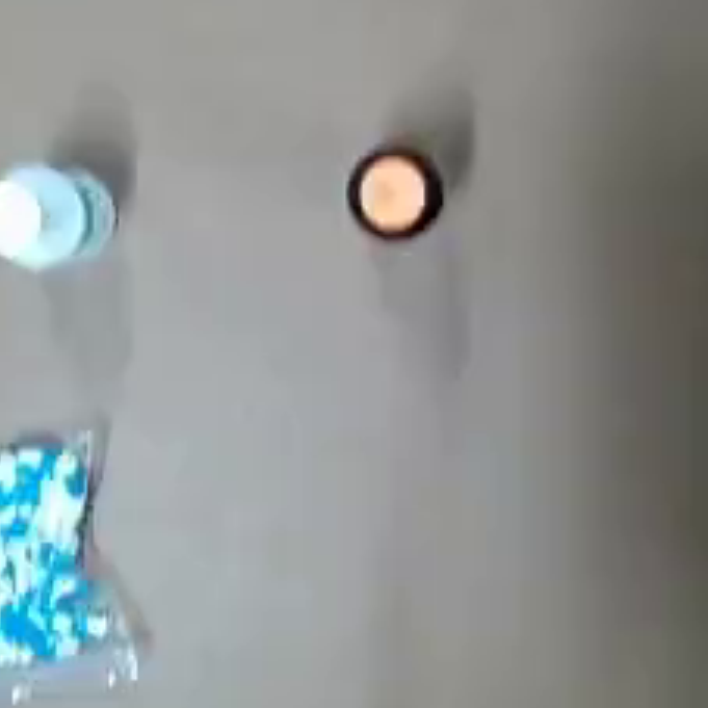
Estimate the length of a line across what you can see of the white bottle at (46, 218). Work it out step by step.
Physical size: about 4.9 cm
Endpoints: (46, 163), (46, 269)
Size in pixels = 269 - 163 = 106 px
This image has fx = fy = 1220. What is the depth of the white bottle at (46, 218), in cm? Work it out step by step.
Distance = focal length * physical size / size in pixels = 1220 * 4.9 / 106 = 56.4 cm
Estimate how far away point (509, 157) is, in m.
0.625
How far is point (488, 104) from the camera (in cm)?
62.2
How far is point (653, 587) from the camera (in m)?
0.650
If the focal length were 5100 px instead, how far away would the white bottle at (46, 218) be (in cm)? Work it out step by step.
Distance = focal length * physical size / size in pixels = 5100 * 4.9 / 106 = 235.8 cm
